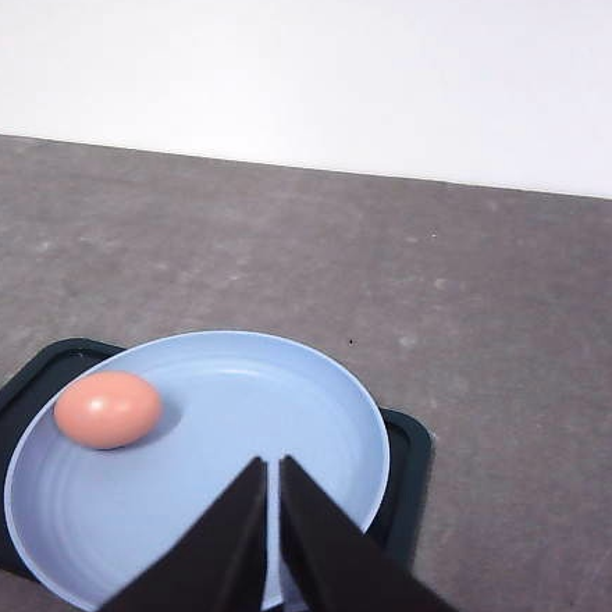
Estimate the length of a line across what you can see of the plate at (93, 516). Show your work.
Physical size ≈ 19.5 cm
Opposite edges: (7, 473), (386, 467)
Apparent size = √((386 - 7)² + (473 - 467)²) = 379 px
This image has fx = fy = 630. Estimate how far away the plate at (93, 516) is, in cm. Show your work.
Depth = focal length · physical size / apparent size = 630 · 19.5 / 379 = 32.4 cm
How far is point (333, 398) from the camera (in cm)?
37.7
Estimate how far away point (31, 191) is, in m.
0.67
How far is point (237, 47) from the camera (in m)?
0.66
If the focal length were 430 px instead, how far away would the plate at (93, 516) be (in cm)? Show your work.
Depth = focal length · physical size / apparent size = 430 · 19.5 / 379 = 22.1 cm
